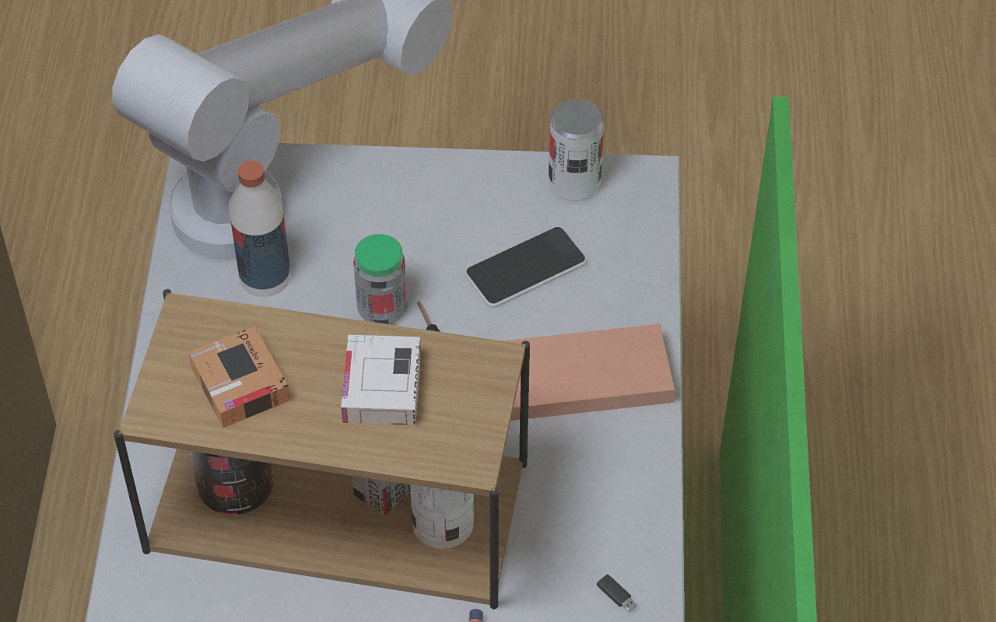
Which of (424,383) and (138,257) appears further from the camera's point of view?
(138,257)

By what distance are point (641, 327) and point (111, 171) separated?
4.546 ft

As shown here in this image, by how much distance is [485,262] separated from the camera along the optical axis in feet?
8.681

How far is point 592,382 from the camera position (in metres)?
2.513

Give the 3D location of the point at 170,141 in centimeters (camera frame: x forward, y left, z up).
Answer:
(245.0, 37.1, 19.2)

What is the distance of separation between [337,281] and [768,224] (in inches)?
21.17

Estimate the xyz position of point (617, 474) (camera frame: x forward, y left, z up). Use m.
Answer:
(2.468, -0.136, -0.187)

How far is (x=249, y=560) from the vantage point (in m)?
2.384

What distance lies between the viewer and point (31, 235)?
3.562 meters

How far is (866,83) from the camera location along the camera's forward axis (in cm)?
377.6

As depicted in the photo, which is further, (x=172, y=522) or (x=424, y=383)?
(x=172, y=522)

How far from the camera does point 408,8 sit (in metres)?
2.637

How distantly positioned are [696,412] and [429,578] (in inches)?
41.75

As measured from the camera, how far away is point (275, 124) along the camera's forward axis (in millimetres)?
2567

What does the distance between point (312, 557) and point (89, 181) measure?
1.423 meters

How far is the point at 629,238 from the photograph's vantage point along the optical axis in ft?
8.794
